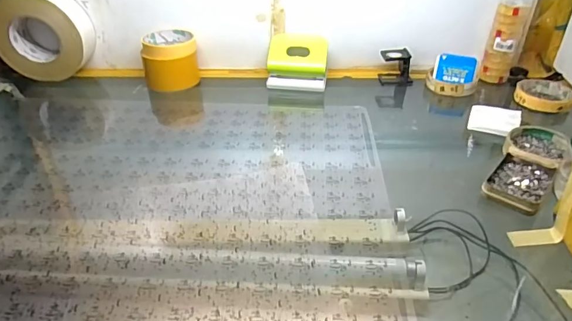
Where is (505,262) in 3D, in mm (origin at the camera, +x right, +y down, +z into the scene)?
(325, 151, 614)

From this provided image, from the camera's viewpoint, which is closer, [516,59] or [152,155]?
[152,155]

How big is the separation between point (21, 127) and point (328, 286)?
501 millimetres

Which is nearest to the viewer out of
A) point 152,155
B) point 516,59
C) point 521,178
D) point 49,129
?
point 521,178

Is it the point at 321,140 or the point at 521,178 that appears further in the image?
the point at 321,140

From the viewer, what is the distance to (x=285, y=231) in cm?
41.9

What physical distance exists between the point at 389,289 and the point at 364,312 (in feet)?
0.114

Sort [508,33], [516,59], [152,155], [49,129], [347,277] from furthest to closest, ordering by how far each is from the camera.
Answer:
1. [516,59]
2. [508,33]
3. [49,129]
4. [152,155]
5. [347,277]

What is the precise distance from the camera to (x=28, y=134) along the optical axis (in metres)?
0.590

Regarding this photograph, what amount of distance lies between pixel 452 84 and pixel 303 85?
25.1 centimetres

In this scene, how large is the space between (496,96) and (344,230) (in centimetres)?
51.6

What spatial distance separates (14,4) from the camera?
0.664 m

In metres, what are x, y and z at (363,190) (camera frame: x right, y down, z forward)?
(0.090, 0.035, 0.485)

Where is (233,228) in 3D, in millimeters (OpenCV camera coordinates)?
(-53, 69, 429)

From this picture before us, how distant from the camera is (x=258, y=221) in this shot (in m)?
0.433

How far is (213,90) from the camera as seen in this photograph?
0.765 metres

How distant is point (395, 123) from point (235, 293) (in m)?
0.629

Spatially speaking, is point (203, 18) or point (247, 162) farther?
point (203, 18)

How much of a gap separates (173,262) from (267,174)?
0.159m

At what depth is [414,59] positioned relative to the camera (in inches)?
30.81

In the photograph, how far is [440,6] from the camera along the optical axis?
728 mm

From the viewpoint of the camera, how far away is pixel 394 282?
1.228ft

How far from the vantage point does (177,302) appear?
359 millimetres
